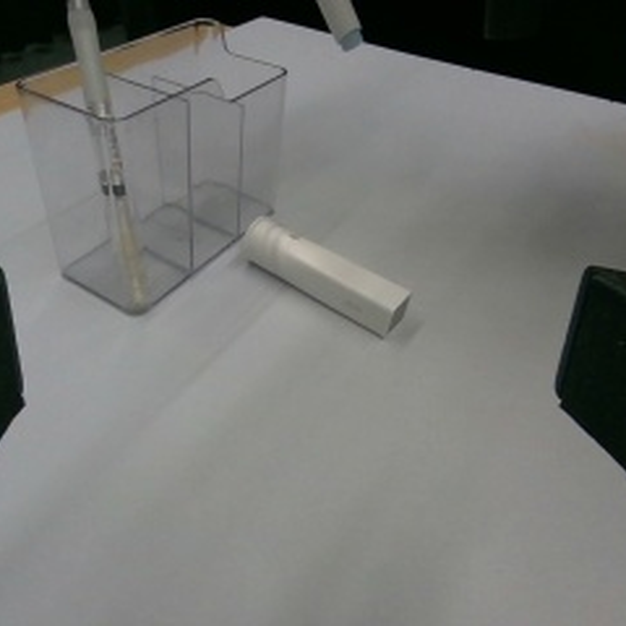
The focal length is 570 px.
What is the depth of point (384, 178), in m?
0.388
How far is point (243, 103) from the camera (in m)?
0.273
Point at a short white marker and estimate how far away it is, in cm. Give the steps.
Pixel: (327, 275)
Opposite edges: (313, 296), (334, 254)
Size in the image = sqrt((334 - 313)^2 + (296 - 254)^2) = 47 px
Real size ≈ 2.3 cm
Distance = focal length * real size / size in the image = 570 * 2.3 / 47 = 27.9 cm
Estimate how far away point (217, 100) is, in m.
0.256
